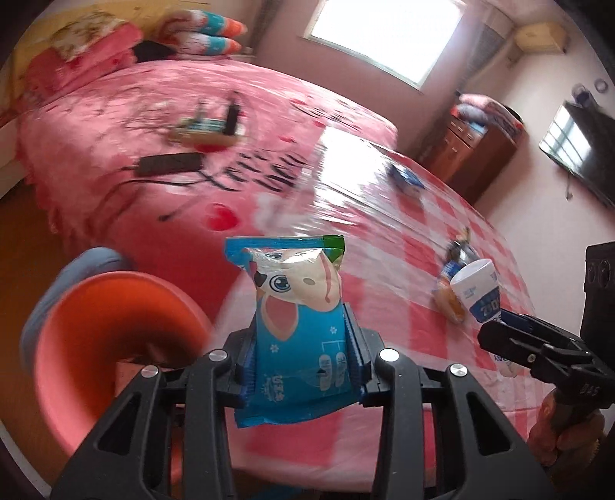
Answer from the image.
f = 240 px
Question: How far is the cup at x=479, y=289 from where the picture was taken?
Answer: ~4.6 inches

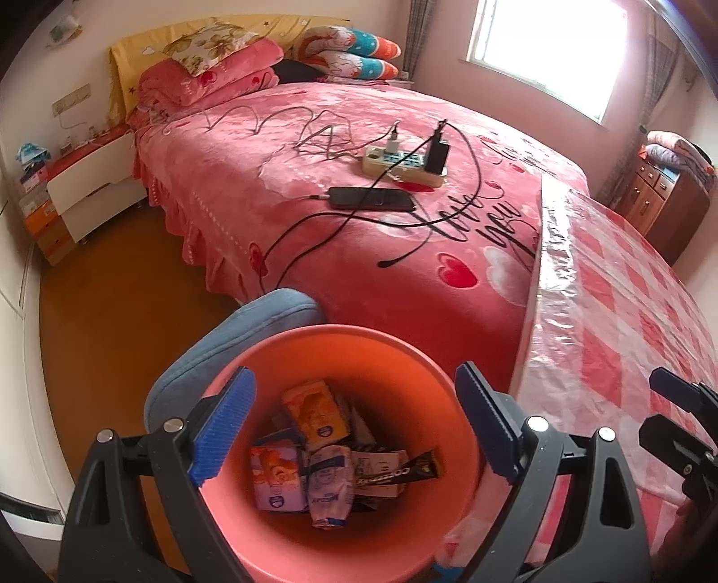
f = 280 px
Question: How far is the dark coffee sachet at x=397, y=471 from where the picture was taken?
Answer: ~8.6 inches

